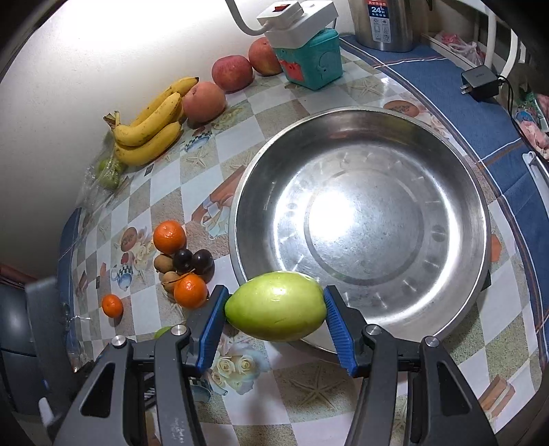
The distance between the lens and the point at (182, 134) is 32.9 centimeters.
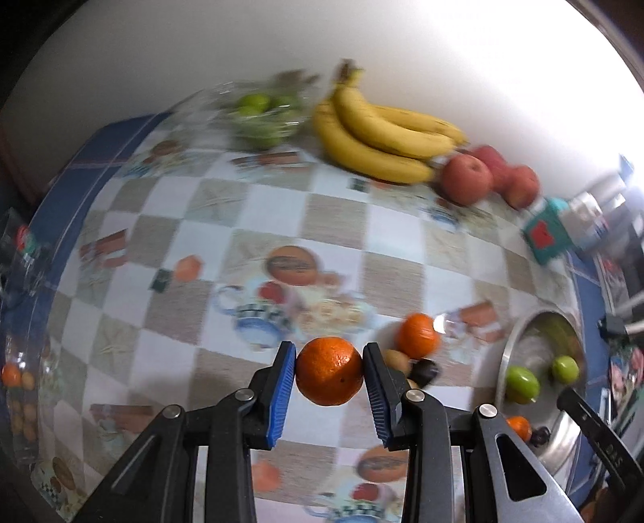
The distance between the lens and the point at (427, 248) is 25.7 centimeters.
